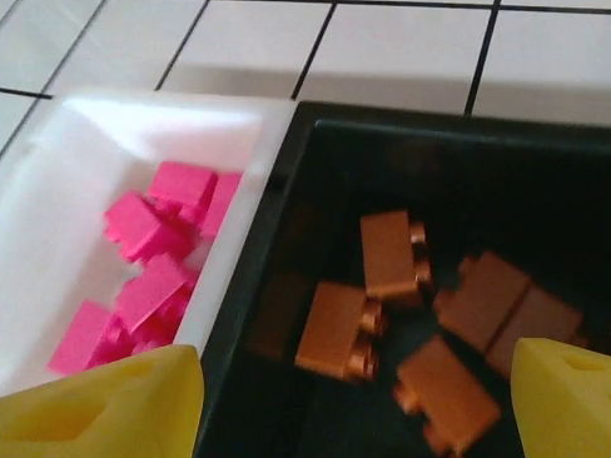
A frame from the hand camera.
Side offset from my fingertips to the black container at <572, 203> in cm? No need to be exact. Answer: Right by 8 cm
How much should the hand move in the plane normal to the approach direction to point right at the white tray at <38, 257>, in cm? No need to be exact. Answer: Left by 13 cm; down by 5 cm
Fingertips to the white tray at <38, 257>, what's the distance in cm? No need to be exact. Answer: 17 cm
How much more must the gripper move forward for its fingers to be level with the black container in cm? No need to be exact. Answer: 8 cm
